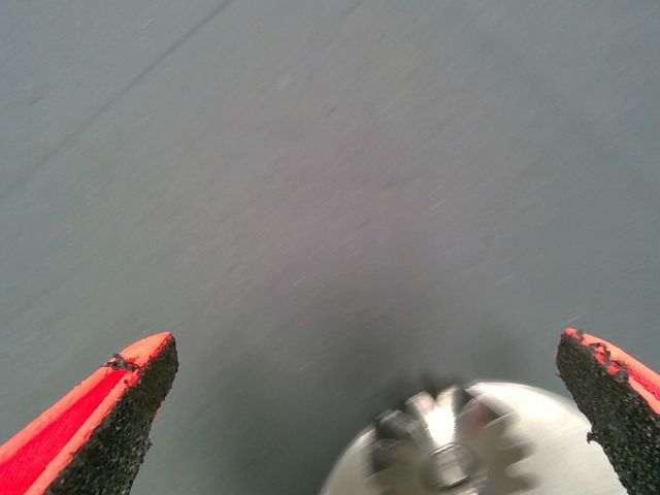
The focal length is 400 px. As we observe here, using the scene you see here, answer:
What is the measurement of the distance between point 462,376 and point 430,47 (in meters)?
0.146

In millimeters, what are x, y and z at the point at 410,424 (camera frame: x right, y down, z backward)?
(24, 58, -126)

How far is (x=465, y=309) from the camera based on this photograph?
0.165m

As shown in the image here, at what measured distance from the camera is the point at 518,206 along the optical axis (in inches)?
6.70

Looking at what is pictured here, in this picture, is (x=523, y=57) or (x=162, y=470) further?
(x=523, y=57)

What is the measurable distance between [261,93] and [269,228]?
0.063 meters

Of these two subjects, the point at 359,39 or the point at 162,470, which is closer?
the point at 162,470

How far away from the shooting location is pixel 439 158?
0.174 metres

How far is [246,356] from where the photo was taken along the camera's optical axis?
0.163 m

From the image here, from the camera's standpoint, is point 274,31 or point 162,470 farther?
point 274,31

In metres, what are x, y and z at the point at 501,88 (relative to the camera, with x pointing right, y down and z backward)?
(0.075, -0.070, -0.178)

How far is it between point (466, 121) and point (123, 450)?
169 mm

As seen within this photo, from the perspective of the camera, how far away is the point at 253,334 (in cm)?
16.4

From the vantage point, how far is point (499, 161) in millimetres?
173

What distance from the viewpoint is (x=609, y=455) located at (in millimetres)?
80

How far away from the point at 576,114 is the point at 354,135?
0.100 metres

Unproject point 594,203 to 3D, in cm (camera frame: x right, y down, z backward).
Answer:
(11.2, -1.7, -17.0)

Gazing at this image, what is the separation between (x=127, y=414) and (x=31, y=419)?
0.131 m

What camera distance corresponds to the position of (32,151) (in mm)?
174

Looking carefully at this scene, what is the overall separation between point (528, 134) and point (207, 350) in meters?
0.167

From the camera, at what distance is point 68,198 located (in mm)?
171
